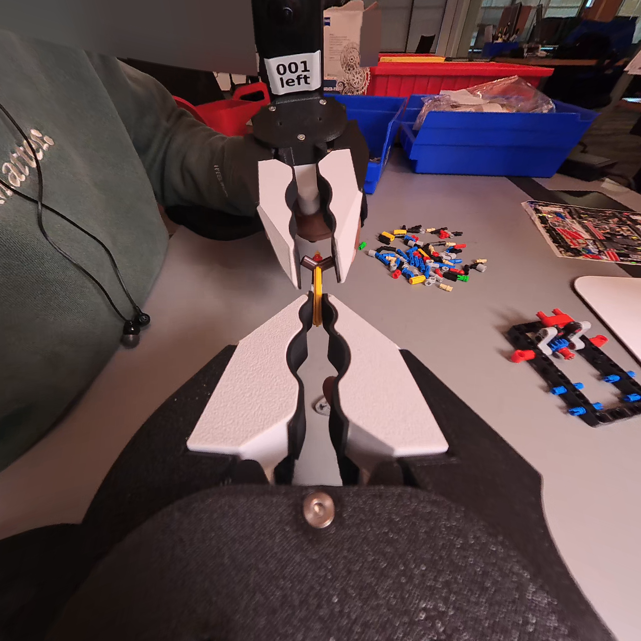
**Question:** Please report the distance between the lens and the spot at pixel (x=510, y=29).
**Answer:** 2841 mm

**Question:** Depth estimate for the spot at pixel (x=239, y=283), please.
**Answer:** 294 mm

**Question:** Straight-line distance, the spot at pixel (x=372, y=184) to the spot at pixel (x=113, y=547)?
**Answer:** 494 mm

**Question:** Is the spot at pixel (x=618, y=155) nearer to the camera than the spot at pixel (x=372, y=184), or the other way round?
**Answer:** the spot at pixel (x=372, y=184)

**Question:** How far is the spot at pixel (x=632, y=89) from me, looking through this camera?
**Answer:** 3496 mm

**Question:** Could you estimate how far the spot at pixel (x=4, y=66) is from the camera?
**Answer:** 172 mm

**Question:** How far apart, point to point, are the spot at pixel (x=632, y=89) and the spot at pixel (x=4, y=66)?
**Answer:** 6107 mm

